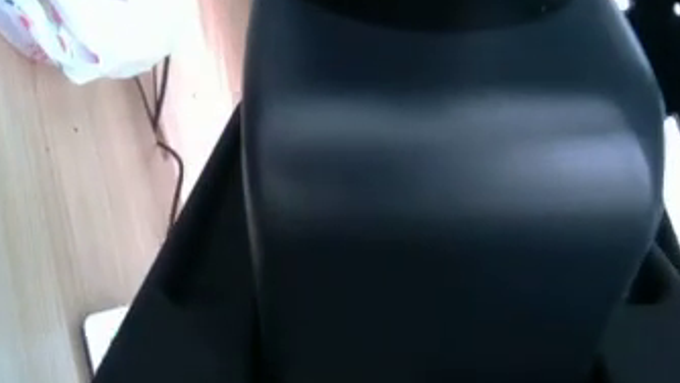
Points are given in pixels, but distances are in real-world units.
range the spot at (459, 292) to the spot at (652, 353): 1.1 in
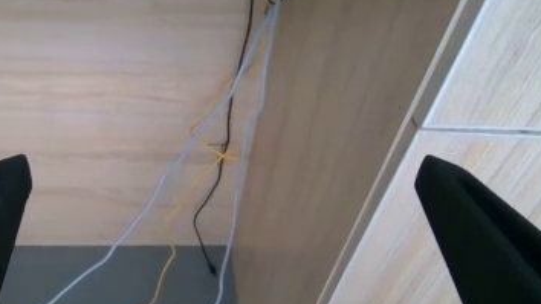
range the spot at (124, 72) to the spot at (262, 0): 10.8 in
